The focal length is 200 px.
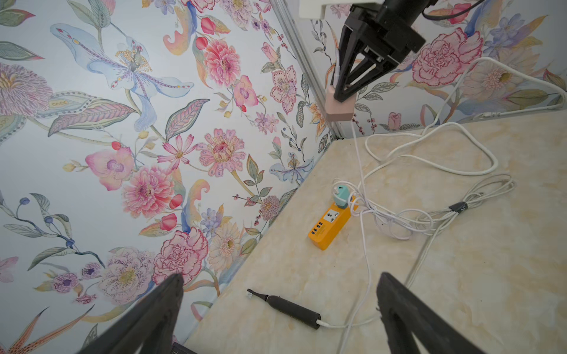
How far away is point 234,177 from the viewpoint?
0.641 m

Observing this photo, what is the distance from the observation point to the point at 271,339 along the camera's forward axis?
40.6cm

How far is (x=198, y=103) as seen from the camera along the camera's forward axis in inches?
22.60

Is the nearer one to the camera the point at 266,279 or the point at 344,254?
the point at 344,254

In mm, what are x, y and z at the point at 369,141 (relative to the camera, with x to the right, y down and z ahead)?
(328, -108, 736)

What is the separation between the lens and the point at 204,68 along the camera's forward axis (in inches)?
23.04

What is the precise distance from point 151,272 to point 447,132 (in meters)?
0.866

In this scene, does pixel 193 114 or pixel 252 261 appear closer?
pixel 193 114

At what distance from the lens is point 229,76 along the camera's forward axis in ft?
2.075

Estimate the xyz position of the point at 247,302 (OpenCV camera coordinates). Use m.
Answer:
(-0.084, 0.310, 0.507)

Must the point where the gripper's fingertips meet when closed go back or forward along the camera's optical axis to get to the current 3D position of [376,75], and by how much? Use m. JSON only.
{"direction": "forward", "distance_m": 0.150}

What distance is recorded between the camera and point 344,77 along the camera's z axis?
0.252 metres

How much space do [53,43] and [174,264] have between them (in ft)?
1.714

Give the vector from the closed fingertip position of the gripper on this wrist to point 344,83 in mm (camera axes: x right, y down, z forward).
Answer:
(82, -159, 162)

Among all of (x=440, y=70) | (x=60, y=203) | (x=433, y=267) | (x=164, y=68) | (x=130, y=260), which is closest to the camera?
(x=433, y=267)

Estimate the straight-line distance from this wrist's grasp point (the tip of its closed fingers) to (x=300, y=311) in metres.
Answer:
0.367

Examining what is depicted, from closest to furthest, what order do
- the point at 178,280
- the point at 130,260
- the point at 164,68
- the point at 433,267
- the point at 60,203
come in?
the point at 178,280 < the point at 433,267 < the point at 60,203 < the point at 130,260 < the point at 164,68

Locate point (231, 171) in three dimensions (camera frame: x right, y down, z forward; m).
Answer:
(-0.159, -0.003, 0.635)

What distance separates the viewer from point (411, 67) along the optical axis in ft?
2.020

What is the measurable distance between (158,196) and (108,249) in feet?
0.473

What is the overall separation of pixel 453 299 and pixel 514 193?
8.93 inches

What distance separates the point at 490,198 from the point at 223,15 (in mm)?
807

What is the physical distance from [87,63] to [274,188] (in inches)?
22.63

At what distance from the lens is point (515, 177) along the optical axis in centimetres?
38.2

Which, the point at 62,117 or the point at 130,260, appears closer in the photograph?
the point at 62,117

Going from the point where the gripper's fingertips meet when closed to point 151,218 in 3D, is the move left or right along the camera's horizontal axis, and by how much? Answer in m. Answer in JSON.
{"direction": "left", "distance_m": 0.326}

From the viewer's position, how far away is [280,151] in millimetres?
760
